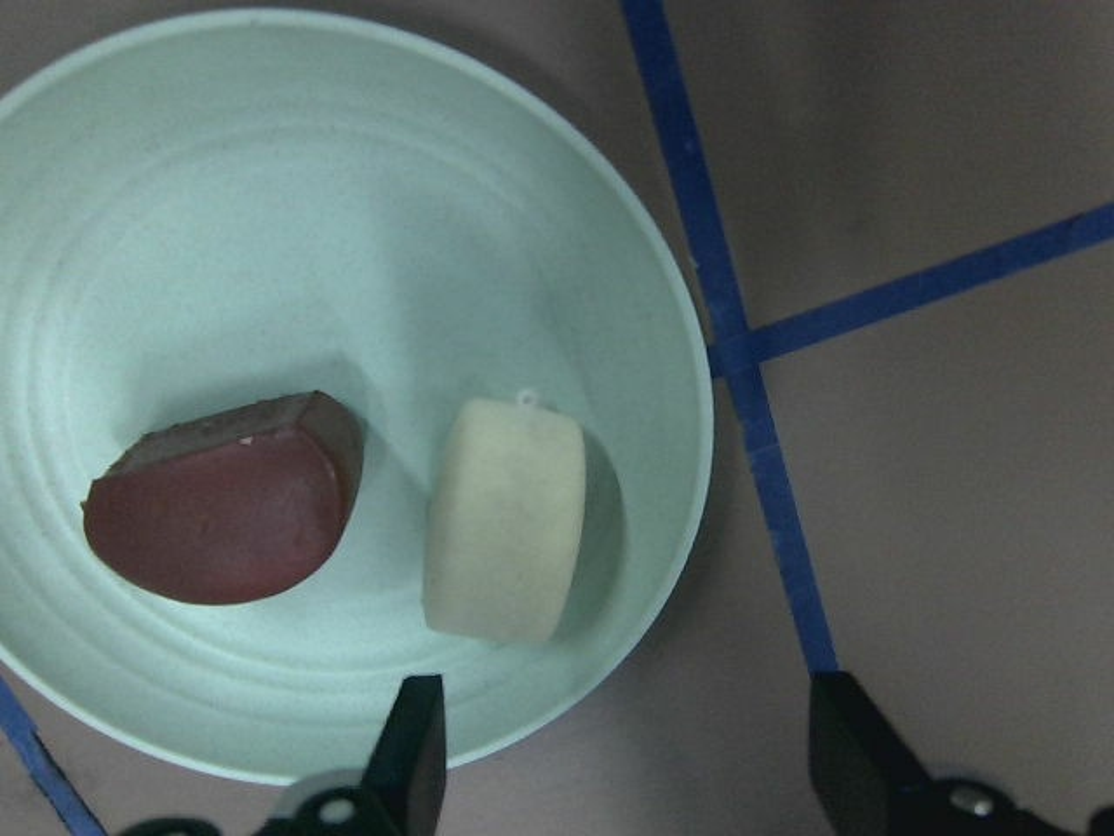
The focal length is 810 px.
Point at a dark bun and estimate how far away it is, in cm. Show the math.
Pixel: (216, 518)
Edge pixels: (205, 418), (256, 599)
Apparent size = sqrt((256 - 205)^2 + (599 - 418)^2) = 188 px
Real size ≈ 4.7 cm
Depth = focal length * real size / apparent size = 810 * 4.7 / 188 = 20.2 cm
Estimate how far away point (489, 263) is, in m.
0.208
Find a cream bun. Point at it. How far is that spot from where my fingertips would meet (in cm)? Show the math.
Where the fingertips would meet: pixel (624, 710), depth ≈ 16.0 cm
Cream bun: pixel (510, 518), depth ≈ 20.9 cm
Forward = object depth - fingertip depth = 20.9 - 16.0 = 4.9 cm
Right of the fingertips ≈ -2.6 cm
Down from the fingertips ≈ -3.2 cm
Distance = sqrt(forward^2 + right^2 + down^2) = sqrt(4.9^2 + (-2.6)^2 + (-3.2)^2) = 6.4 cm
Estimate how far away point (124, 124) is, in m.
0.182
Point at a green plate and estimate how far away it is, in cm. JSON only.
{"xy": [348, 155], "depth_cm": 19.6}
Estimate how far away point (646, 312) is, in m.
0.203
